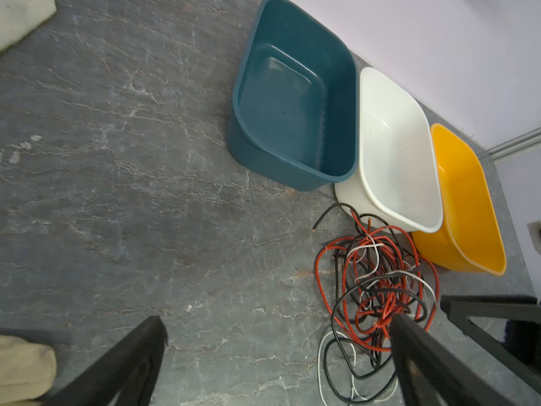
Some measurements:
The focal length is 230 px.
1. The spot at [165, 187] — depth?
233 mm
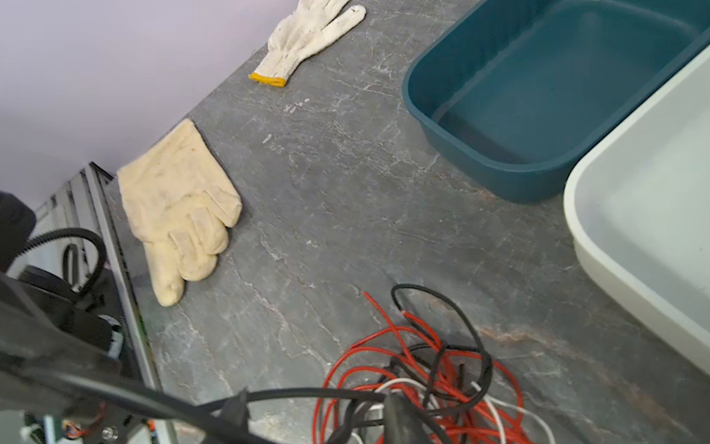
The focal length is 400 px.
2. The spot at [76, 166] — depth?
586 mm
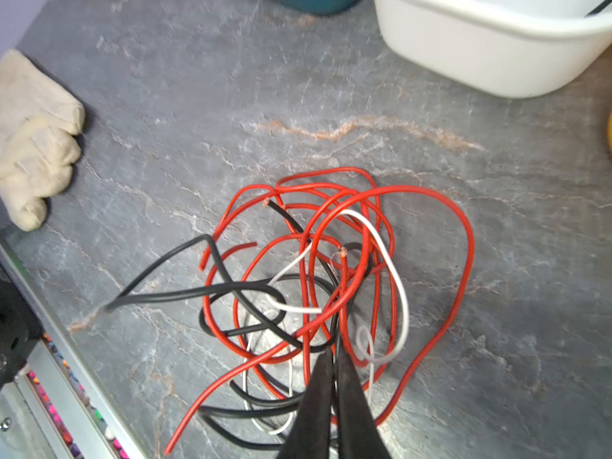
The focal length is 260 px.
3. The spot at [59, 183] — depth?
291 mm
